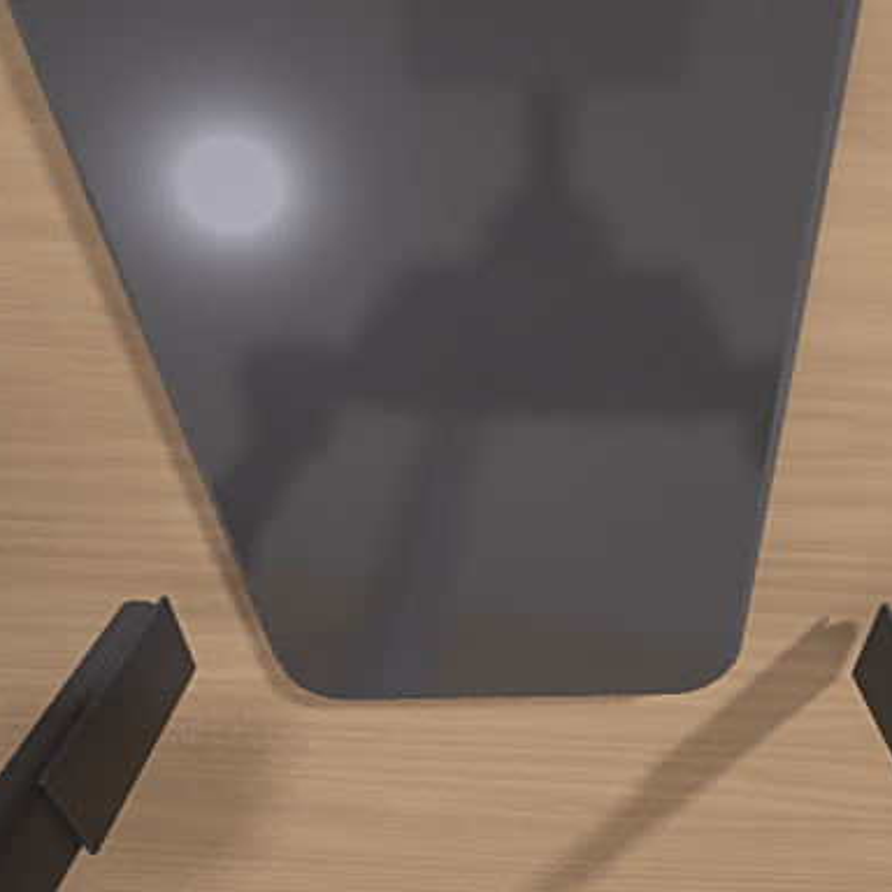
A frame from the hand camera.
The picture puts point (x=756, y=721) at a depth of 12 cm.
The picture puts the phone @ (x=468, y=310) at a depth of 7 cm.
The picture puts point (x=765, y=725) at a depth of 12 cm.
